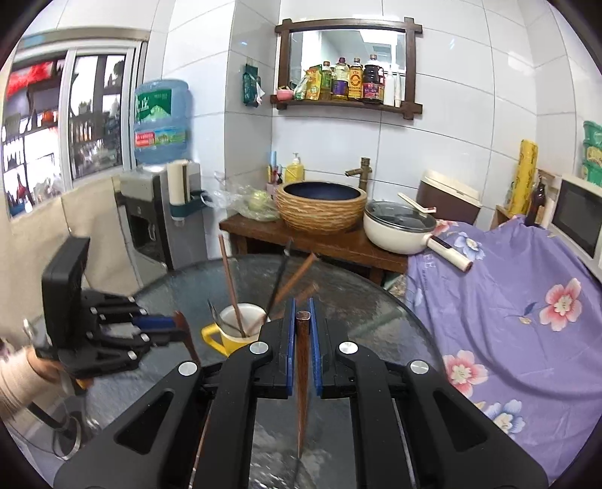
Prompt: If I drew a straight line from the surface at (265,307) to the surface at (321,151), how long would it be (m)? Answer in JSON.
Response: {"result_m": 0.913}

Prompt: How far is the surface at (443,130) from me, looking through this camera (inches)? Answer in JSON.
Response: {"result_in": 34.1}

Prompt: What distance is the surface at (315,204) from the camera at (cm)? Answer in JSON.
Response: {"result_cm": 82.1}

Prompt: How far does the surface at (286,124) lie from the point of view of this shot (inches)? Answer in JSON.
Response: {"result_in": 45.8}

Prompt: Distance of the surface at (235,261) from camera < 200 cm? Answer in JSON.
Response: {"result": true}

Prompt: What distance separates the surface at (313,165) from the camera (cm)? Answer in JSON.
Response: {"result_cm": 120.7}

